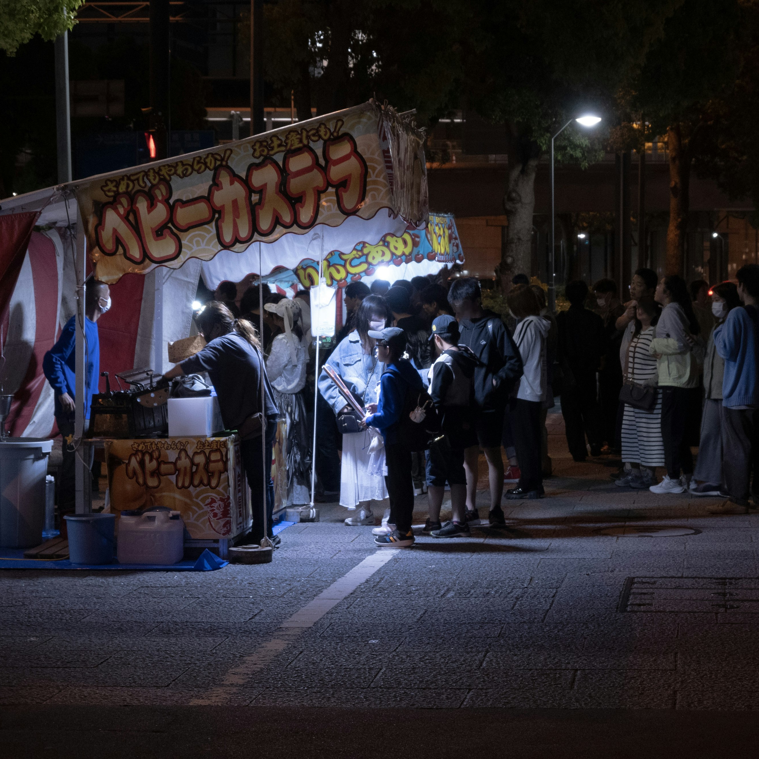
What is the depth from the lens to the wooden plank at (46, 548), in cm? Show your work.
Edges: (23, 552), (69, 552)
Real size across the line of sight ≈ 33.9 cm
Size in the image = 69 - 23 = 46 px
Focal length ≈ 1190 px
Depth = focal length · real size / size in the image = 1190 · 33.9 / 46 = 877.0 cm
